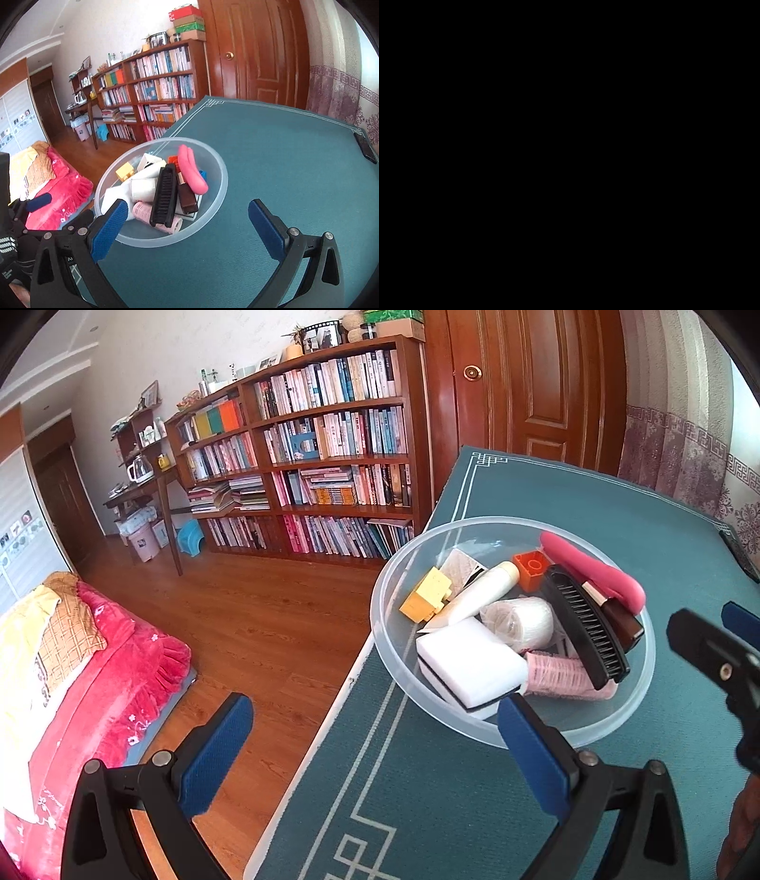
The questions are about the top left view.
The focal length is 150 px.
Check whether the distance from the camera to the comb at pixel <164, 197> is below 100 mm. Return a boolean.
False

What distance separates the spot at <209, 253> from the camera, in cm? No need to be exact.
Around 15 cm.

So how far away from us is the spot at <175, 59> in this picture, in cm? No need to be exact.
Around 101 cm.

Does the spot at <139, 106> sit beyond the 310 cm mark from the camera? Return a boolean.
False

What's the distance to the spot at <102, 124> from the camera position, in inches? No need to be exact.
Around 84 in.

